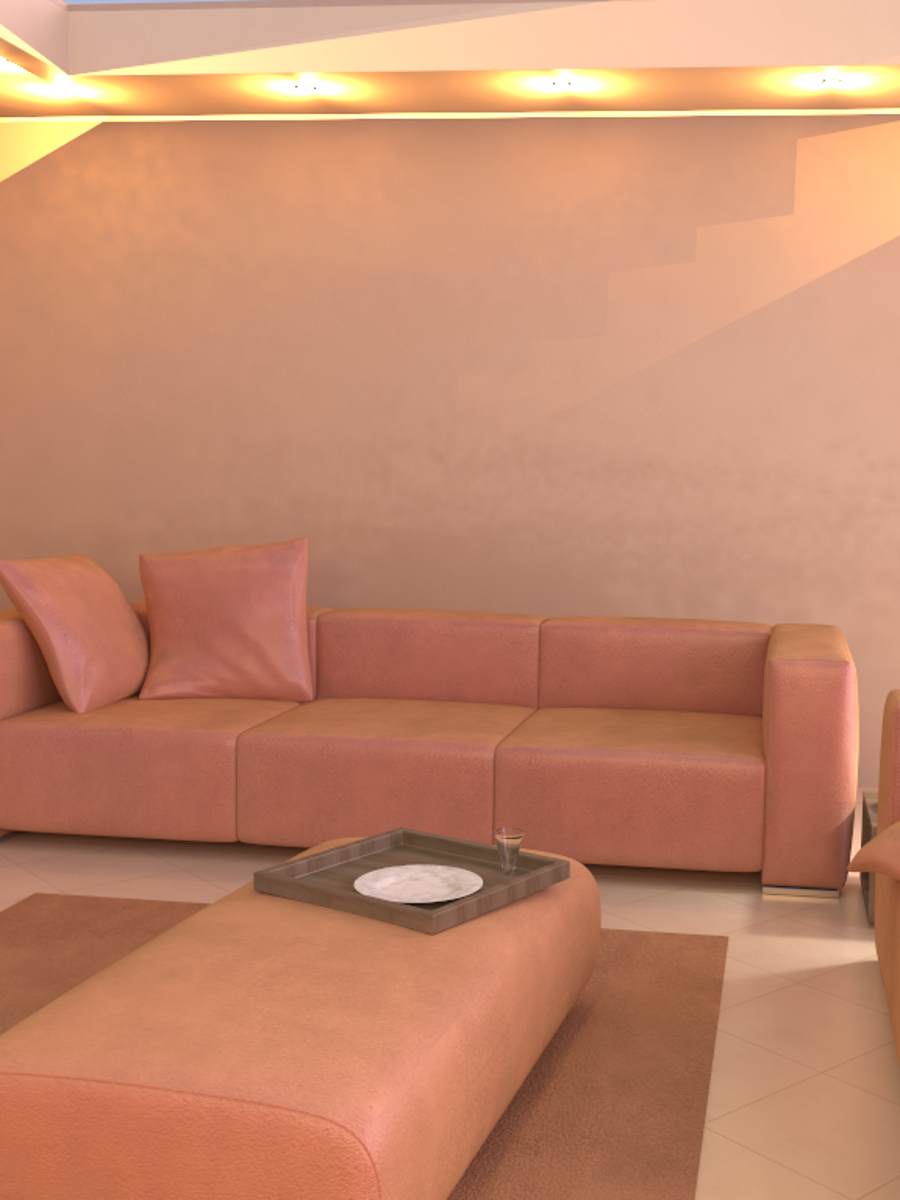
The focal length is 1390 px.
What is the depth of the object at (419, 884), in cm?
260.0
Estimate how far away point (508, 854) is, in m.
2.678
